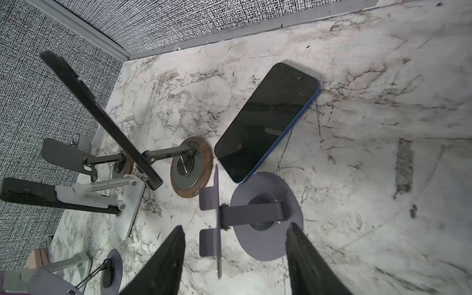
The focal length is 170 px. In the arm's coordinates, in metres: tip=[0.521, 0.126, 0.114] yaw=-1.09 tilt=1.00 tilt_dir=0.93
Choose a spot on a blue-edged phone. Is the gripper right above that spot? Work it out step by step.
Blue-edged phone: pixel (287, 90)
Spot straight below the gripper: (280, 225)
Offset right in the image ≈ 0.030 m
Offset up in the image ≈ 0.139 m
Image right, in the arm's axes = (cos(yaw), sin(yaw)) = (cos(-1.09), sin(-1.09)) = (0.462, -0.887)
Image up, in the arm's axes = (-sin(yaw), cos(yaw)) = (0.887, 0.462)
Move = offset right × image right + offset up × image up = 0.030 × (0.462, -0.887) + 0.139 × (0.887, 0.462) = (0.137, 0.038) m
Target = tip + move = (0.521, 0.126) + (0.137, 0.038) = (0.658, 0.164) m
Distance to move = √(0.137² + 0.038²) = 0.142 m
Lined up (within 0.02 m)? 0.142 ≥ 0.02, so no
